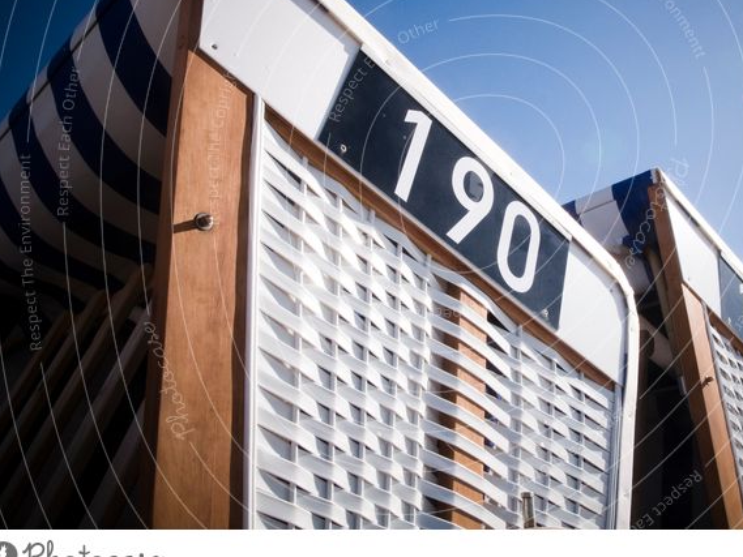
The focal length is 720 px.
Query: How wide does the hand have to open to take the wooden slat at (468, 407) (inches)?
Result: 2.5
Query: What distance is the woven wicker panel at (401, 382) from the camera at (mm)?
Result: 1048
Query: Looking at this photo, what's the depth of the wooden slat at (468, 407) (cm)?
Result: 114.4
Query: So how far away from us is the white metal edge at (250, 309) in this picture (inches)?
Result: 32.9
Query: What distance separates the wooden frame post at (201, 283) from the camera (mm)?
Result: 801
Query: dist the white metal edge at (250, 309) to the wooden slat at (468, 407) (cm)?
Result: 44.1
